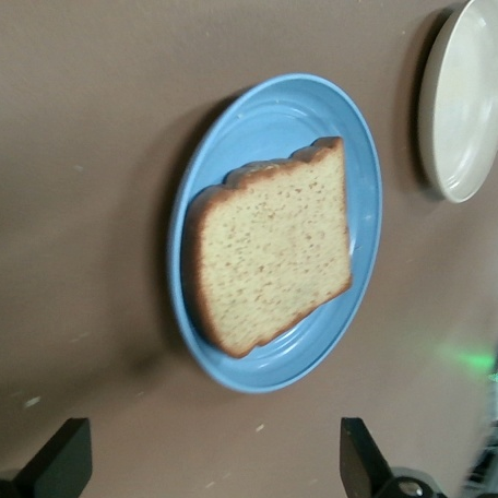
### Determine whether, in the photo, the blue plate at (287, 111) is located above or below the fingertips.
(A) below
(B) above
(B)

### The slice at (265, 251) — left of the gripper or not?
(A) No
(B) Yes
(A)

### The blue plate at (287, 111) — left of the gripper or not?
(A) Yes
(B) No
(B)

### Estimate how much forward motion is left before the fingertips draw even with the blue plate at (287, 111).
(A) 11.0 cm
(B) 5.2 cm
(A)

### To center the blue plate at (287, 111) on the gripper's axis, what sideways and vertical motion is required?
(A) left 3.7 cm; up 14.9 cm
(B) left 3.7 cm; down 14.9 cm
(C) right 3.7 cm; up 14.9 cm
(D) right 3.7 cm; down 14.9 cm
(C)

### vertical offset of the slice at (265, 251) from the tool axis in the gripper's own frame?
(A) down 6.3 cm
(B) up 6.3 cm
(B)

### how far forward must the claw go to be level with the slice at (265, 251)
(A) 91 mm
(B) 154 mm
(A)

